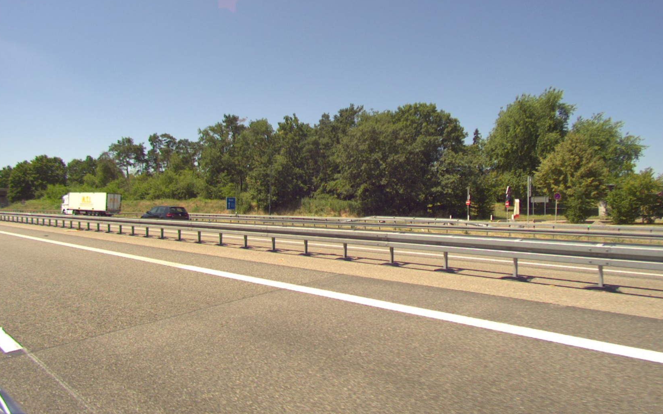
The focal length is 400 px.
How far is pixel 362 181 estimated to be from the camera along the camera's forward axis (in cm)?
5247

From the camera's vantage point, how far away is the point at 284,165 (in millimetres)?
59788

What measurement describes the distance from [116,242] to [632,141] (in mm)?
73462

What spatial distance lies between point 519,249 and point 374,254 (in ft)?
14.1

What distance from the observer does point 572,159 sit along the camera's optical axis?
39.2 m

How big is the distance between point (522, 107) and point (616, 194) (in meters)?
21.8

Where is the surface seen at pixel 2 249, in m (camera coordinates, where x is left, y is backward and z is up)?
(10.44, -12.31, -1.31)

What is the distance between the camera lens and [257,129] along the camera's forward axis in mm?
68877

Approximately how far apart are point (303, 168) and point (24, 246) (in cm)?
5627

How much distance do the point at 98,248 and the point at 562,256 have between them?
12437 mm

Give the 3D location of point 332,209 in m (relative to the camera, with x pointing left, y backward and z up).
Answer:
(-0.05, -58.14, -0.39)

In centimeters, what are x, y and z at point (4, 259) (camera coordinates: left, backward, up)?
(838, -996, -132)

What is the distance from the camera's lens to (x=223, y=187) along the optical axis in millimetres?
77790

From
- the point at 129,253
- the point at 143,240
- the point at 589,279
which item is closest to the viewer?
the point at 589,279

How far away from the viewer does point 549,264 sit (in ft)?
30.9

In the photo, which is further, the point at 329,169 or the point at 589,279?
the point at 329,169

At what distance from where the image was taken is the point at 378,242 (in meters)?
9.03

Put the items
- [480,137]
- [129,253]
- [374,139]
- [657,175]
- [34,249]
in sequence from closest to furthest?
[129,253] < [34,249] < [657,175] < [374,139] < [480,137]

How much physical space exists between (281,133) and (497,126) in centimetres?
3845

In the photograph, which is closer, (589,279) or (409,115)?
(589,279)

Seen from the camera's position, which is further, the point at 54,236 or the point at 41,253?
the point at 54,236

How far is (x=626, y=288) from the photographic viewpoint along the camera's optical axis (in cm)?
661

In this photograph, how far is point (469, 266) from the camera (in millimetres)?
9001
